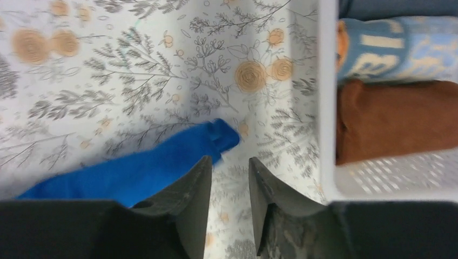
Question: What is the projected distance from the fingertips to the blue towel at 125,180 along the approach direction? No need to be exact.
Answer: 39 mm

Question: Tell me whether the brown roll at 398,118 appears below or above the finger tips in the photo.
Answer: above

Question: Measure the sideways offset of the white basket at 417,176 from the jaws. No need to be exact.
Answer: 196 mm to the right

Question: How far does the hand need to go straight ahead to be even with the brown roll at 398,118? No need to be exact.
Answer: 76 mm

